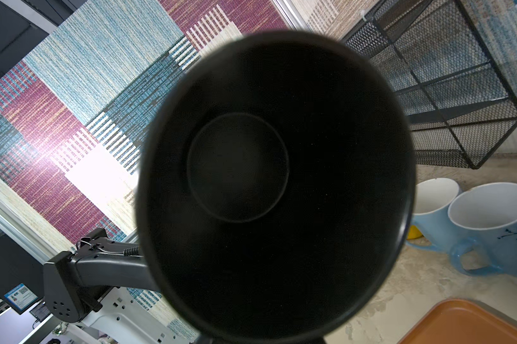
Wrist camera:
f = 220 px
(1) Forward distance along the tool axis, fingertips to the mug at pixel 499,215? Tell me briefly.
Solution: About 0.189 m, forward only.
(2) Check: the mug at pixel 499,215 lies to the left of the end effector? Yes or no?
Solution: no
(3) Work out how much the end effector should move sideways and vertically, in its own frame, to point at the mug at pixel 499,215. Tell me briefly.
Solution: Move 0.341 m to the right and 0.081 m down.
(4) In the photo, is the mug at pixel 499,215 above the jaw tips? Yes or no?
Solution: Yes.
